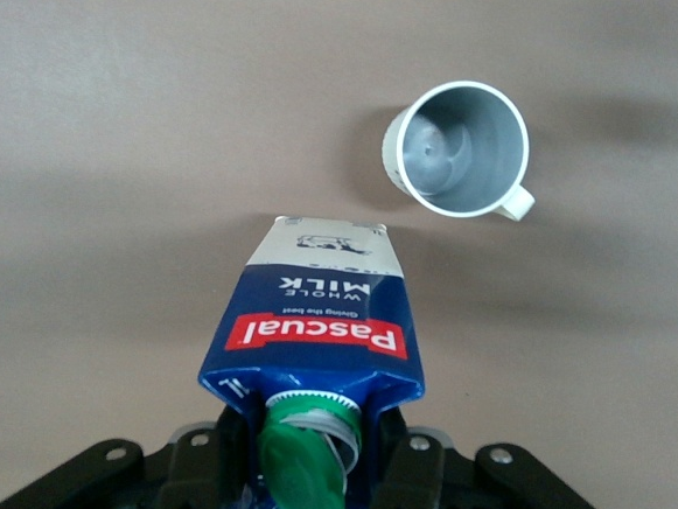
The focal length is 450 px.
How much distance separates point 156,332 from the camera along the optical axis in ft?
1.300

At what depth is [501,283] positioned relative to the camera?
398mm

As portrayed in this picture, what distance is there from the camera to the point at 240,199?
37.3 cm

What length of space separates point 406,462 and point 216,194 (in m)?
0.305

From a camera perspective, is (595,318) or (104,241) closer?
(104,241)

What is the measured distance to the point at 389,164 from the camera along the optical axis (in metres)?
0.333

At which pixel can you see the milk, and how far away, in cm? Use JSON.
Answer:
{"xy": [317, 327], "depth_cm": 14.5}

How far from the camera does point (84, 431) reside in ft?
1.361

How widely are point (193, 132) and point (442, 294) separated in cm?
24.9

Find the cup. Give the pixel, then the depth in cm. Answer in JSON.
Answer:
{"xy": [458, 147], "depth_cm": 36.7}

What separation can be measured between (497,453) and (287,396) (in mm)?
57

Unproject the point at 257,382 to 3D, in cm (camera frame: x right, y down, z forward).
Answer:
(-2.3, 3.6, 12.7)

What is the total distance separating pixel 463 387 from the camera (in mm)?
419

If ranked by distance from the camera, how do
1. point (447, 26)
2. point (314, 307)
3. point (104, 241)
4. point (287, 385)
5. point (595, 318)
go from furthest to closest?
point (595, 318)
point (104, 241)
point (447, 26)
point (314, 307)
point (287, 385)

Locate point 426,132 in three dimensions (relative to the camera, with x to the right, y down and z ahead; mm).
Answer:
(71, -99, 364)

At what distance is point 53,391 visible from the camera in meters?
0.405

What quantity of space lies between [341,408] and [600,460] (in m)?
0.440

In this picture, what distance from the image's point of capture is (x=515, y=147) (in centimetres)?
28.8

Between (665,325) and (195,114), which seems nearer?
(195,114)
